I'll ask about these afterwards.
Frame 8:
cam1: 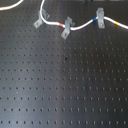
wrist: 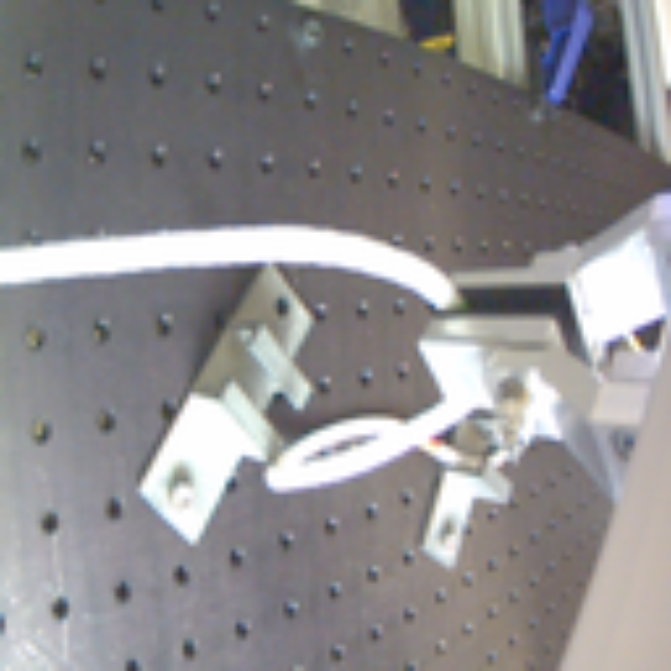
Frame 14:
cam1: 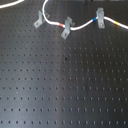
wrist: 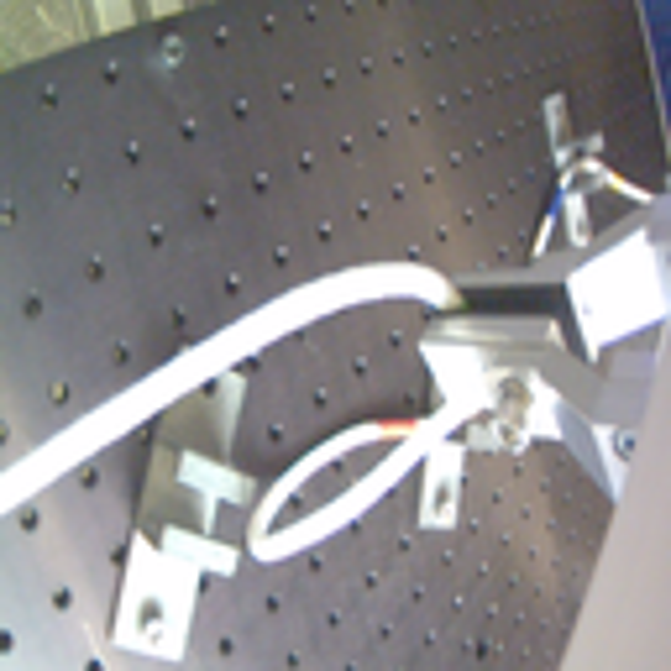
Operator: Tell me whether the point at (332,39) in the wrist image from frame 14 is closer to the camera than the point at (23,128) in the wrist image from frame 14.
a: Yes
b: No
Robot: b
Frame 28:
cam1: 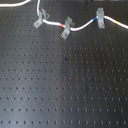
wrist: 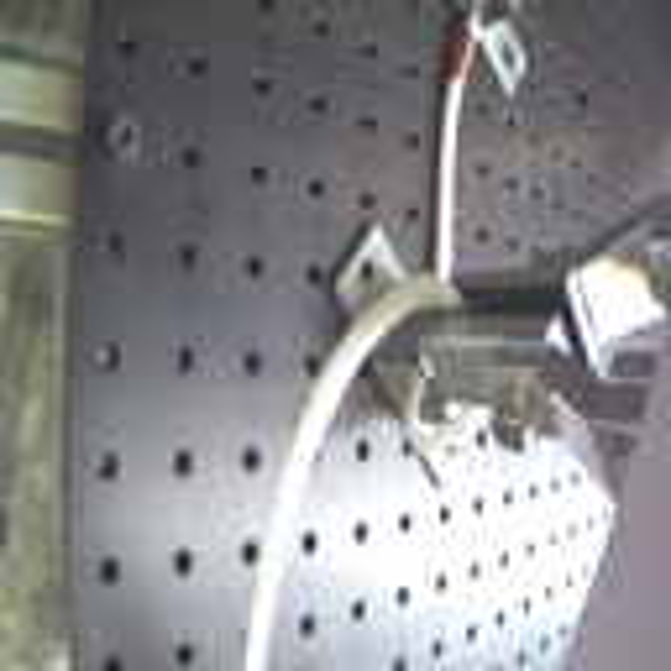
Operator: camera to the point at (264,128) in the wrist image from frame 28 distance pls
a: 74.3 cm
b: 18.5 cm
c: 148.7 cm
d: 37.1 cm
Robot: b
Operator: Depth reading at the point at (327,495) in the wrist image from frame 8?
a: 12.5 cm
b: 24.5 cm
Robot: b
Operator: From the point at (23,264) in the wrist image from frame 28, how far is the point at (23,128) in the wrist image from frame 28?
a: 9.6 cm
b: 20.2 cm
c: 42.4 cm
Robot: c
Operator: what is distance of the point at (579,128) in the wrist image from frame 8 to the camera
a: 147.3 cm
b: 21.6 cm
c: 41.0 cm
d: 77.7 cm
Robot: c
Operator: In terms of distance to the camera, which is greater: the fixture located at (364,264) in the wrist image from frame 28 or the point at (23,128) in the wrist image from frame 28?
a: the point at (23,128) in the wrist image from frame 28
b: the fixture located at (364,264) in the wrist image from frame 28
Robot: b
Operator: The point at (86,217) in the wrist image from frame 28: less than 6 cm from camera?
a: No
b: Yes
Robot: a
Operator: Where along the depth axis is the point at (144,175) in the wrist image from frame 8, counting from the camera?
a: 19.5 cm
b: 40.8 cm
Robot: a
